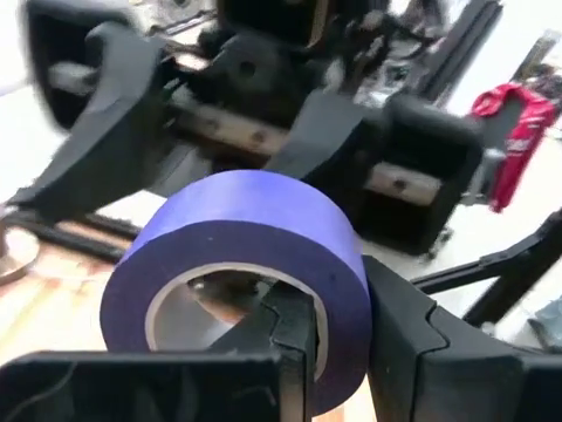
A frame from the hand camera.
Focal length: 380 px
What's the distance to the surface at (347,266) from the camera position? Tell me briefly.
Answer:
That's 74mm.
Tell which is farther away: the surface at (358,195) or the surface at (175,319). Tell me briefly.
Answer:
The surface at (358,195) is the more distant one.
Depth reading at the surface at (249,76)? Tell me briefly.
Answer:
About 159mm.
What's the distance from my viewpoint to the surface at (446,322)? Tell me briefly.
Answer:
The surface at (446,322) sits about 66mm away.
Estimate how far the surface at (224,258) lies from the surface at (67,126) in the physical scene. Tell me briefly.
Answer:
153mm or so.
Which sits closer to the camera, the surface at (67,126) or the surface at (224,258), in this frame? Tell me briefly.
Answer:
The surface at (224,258), I think.
Estimate the true distance between the surface at (358,195) and the surface at (249,76). Tell me briefly.
Answer:
That's roughly 67mm.
